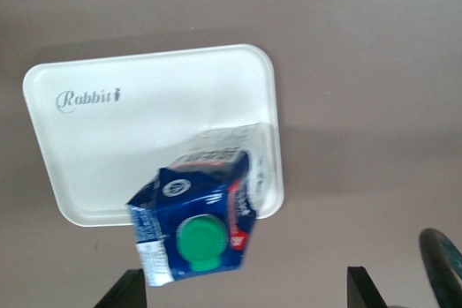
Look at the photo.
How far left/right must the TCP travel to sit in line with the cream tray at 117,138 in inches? Just about 7.1 inches left.
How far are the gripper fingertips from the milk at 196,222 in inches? About 3.0 inches.
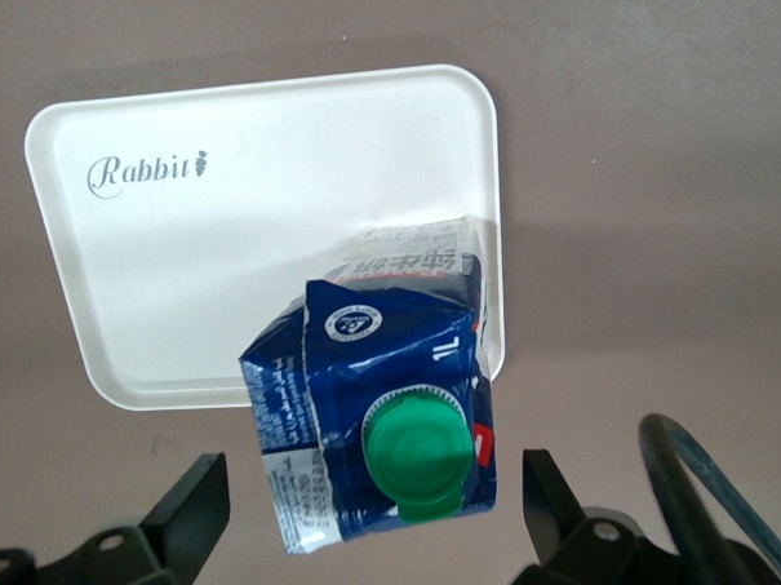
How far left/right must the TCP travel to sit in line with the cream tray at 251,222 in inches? Just about 3.7 inches left.
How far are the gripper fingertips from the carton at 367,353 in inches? About 1.8 inches.
